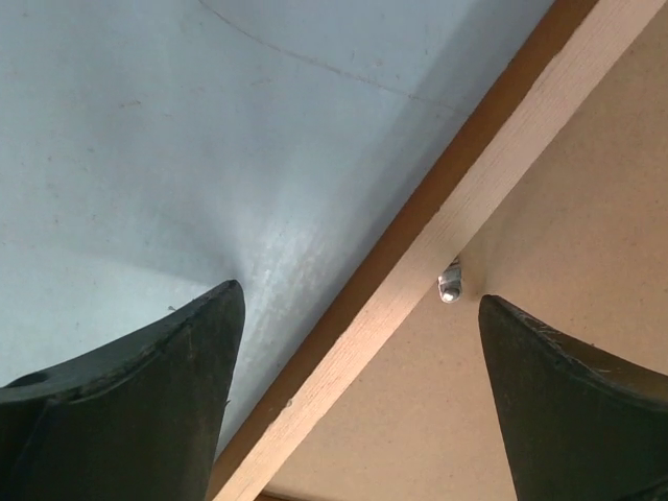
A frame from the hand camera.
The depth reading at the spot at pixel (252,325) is 0.16 meters.
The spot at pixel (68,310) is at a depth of 0.15 meters.
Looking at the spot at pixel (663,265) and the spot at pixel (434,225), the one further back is the spot at pixel (663,265).
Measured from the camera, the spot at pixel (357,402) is 0.17 meters away.
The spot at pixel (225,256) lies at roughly 0.15 meters from the camera.
